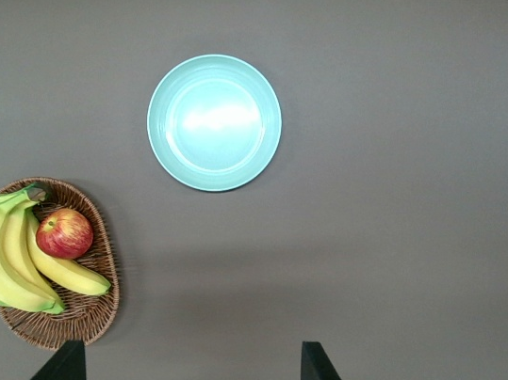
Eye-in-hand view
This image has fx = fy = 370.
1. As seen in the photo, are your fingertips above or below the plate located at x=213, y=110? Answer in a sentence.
The fingertips appear below the plate located at x=213, y=110 in the photo.
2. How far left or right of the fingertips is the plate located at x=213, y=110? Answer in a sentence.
The sideways correction needed to align the end effector with the plate located at x=213, y=110 is 0.3 centimetres to the right.
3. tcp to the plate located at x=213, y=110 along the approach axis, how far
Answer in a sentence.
The forward distance from the fingertips along the approach axis to the plate located at x=213, y=110 is 40.5 centimetres.
